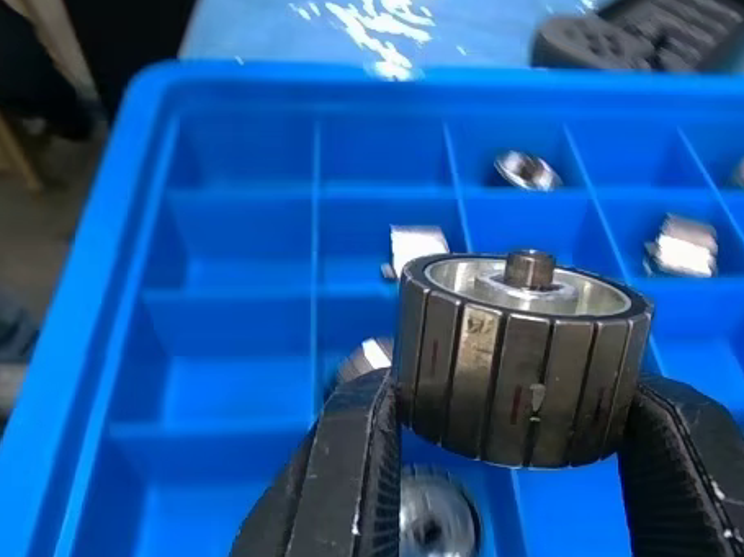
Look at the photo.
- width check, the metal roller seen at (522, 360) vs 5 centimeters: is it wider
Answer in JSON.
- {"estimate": false}
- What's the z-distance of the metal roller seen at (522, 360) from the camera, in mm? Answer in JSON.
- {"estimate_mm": 82}
